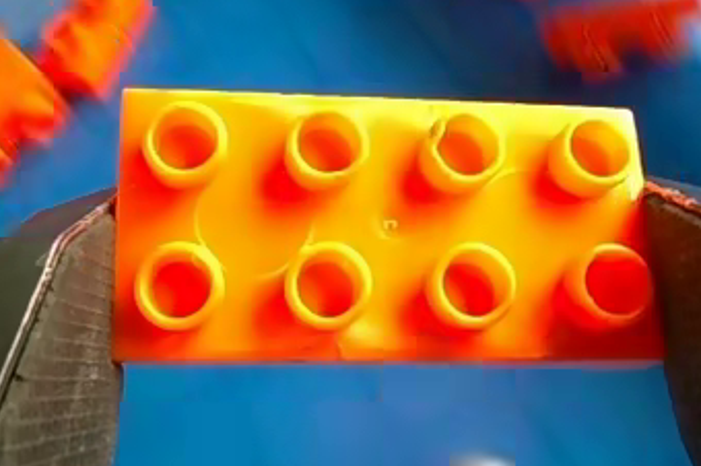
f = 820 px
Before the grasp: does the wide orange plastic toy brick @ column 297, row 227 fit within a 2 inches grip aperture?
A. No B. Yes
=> B. Yes
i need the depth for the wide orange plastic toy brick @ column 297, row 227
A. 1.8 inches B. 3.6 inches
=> B. 3.6 inches
